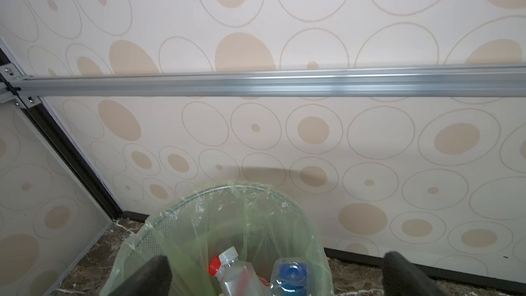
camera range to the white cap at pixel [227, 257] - 15 in
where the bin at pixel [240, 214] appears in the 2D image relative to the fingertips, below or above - above
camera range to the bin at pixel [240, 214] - 15 in
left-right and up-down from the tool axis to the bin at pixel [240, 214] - 2 in left, 7 in down
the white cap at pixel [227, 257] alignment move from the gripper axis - 3 in left, 10 in down
